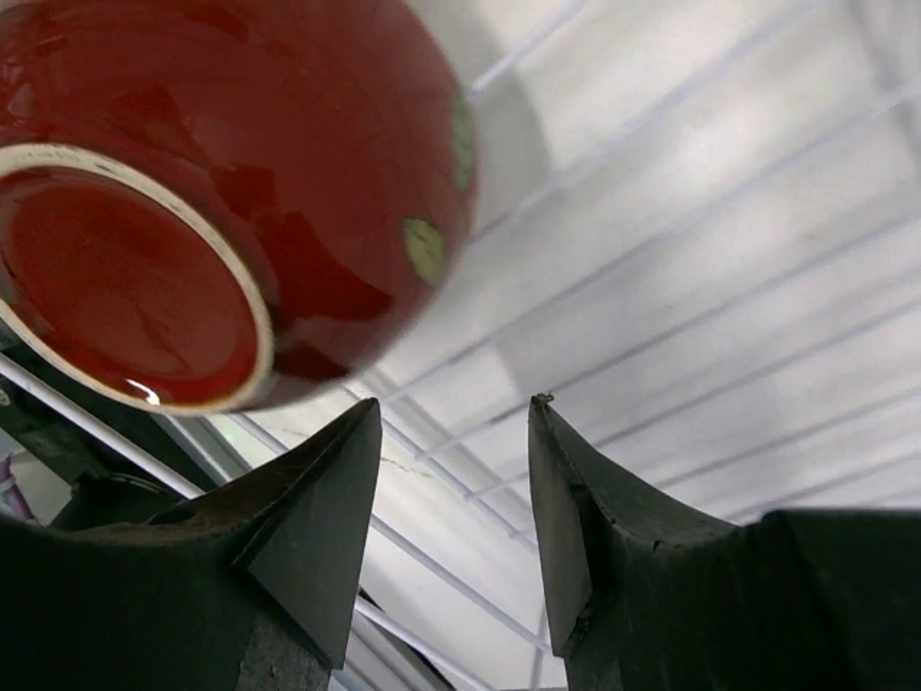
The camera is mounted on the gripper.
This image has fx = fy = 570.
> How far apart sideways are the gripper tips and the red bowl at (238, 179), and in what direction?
It's 0.033 meters to the left.
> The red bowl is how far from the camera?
Maybe 0.091 meters.
